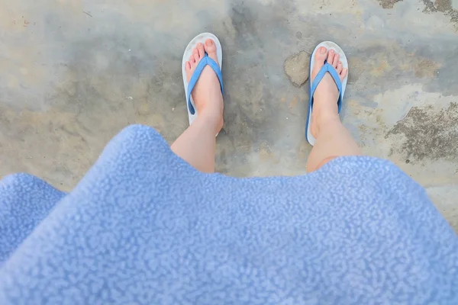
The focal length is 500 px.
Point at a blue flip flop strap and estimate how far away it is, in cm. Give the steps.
Position in the image: (198, 75)
Opposite edges: (188, 106), (212, 59)
Size in pixels = √((212 − 188)² + (106 − 59)²) = 53 px
True size ≈ 12.3 cm
Depth = focal length × true size ÷ size in pixels = 500 × 12.3 ÷ 53 = 116.0 cm
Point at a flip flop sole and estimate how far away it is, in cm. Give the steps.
Position in the image: (311, 65)
Opposite edges: (308, 142), (333, 43)
Size in pixels = √((333 − 308)² + (142 − 43)²) = 102 px
True size ≈ 24.2 cm
Depth = focal length × true size ÷ size in pixels = 500 × 24.2 ÷ 102 = 118.6 cm
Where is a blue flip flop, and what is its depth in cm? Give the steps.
Position in the image: (319, 78)
Opposite edges: (309, 142), (335, 43)
Size in pixels = √((335 − 309)² + (142 − 43)²) = 102 px
True size ≈ 24.2 cm
Depth = focal length × true size ÷ size in pixels = 500 × 24.2 ÷ 102 = 118.6 cm
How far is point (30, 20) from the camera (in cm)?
116.7
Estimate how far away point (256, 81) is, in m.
1.192
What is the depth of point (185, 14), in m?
1.168
